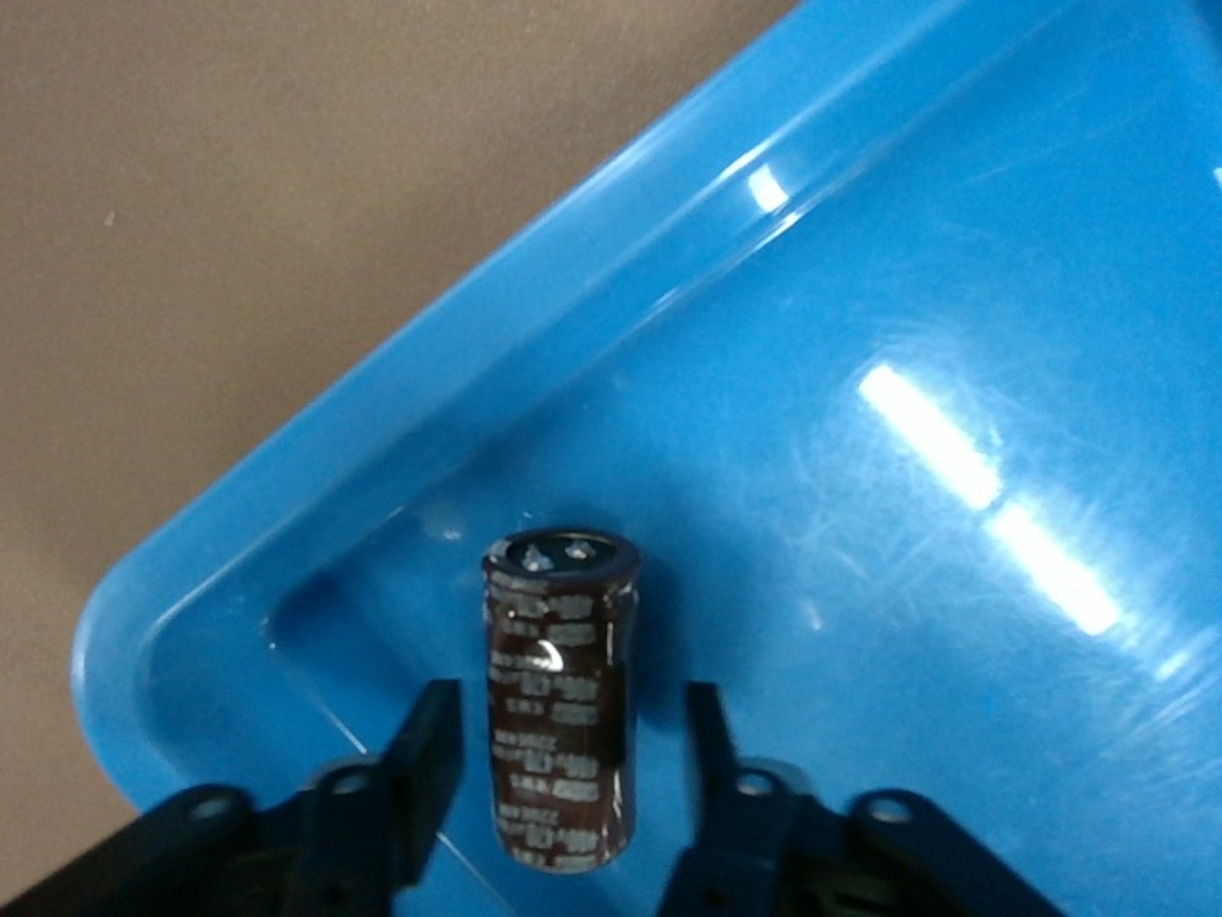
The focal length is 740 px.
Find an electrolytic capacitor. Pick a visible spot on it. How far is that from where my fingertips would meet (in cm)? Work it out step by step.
Where the fingertips would meet: at (570, 746), depth: about 16.4 cm
Electrolytic capacitor: at (558, 719), depth: about 13.3 cm
Forward = object depth - fingertip depth = 13.3 - 16.4 = -3.1 cm
Right of the fingertips: about 0.0 cm
Down from the fingertips: about -1.7 cm
Straight-line distance = sqrt(forward^2 + right^2 + down^2) = sqrt((-3.1)^2 + 0.0^2 + (-1.7)^2) = 3.5 cm
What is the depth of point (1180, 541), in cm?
14.6
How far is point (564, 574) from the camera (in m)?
0.130
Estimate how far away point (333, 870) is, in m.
0.089
